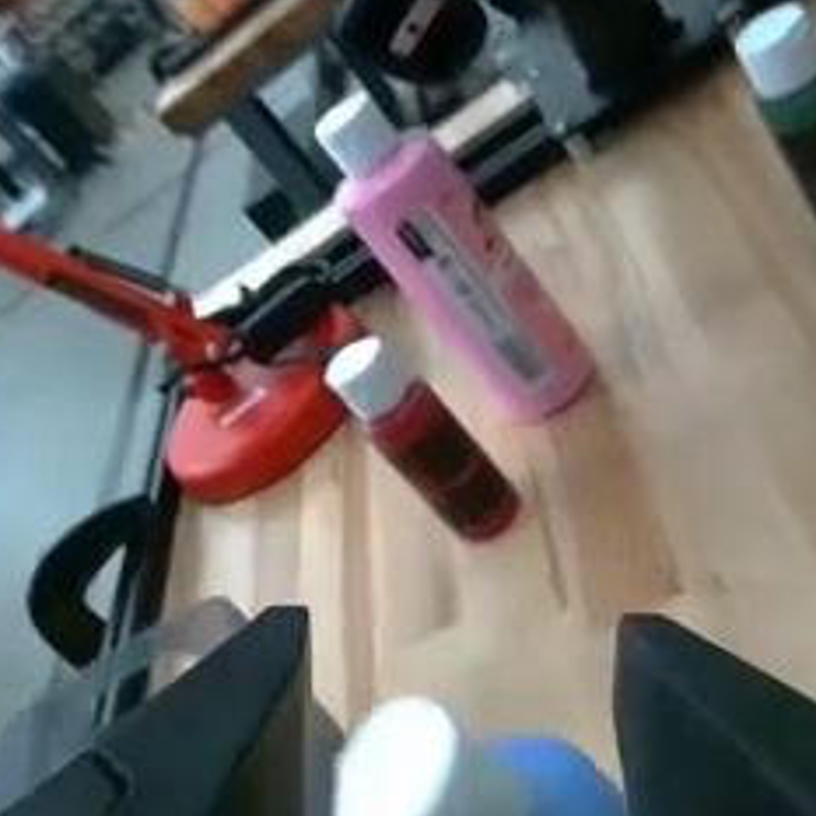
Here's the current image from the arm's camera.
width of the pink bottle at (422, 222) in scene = 4.5cm
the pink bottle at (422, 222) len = 16.4cm
